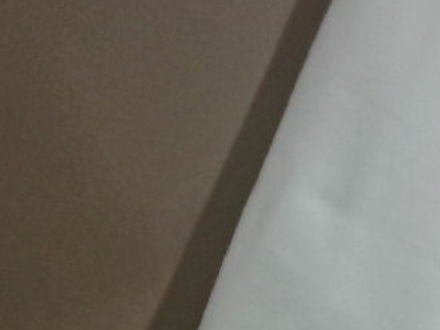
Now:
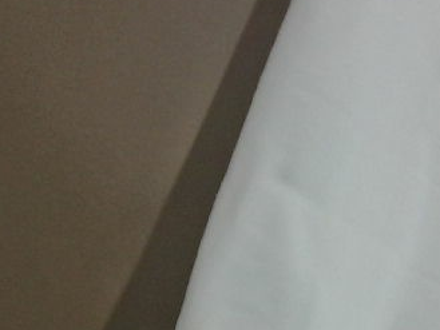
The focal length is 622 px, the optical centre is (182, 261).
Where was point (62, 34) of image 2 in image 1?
[80, 26]
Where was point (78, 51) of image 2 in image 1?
[98, 45]
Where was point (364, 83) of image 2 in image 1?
[421, 85]
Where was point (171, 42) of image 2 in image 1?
[204, 36]
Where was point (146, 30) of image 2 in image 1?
[175, 22]
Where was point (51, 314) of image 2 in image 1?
out of view
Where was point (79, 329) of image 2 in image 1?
out of view
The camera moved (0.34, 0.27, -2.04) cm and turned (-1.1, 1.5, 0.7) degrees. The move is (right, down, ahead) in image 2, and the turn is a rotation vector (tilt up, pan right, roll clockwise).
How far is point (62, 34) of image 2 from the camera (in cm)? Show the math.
Match in image 1: (80, 26)
Lens distortion: small
Corrected for the turn = (80, 26) rotated by (1.1, -1.5, -0.7) degrees = (59, 12)
Shift in y = 12 - 34 = -22 px
Pixels from centre = 12 - 261 = -249 px
Depth = (focal length · move down - pixels from centre · move ahead) / shift = (622 · 0.27 - (-249) · (-2.04)) / (-22) = (167.94 - 507.96) / (-22) = -340.02 / (-22) = 15.5 cm
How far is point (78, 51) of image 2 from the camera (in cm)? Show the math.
Match in image 1: (98, 45)
Lens distortion: small
Corrected for the turn = (98, 45) rotated by (1.1, -1.5, -0.7) degrees = (78, 32)
Shift in y = 32 - 51 = -19 px
Pixels from centre = 32 - 261 = -229 px
Depth = (focal length · move down - pixels from centre · move ahead) / shift = (622 · 0.27 - (-229) · (-2.04)) / (-19) = (167.94 - 467.16) / (-19) = -299.22 / (-19) = 15.7 cm
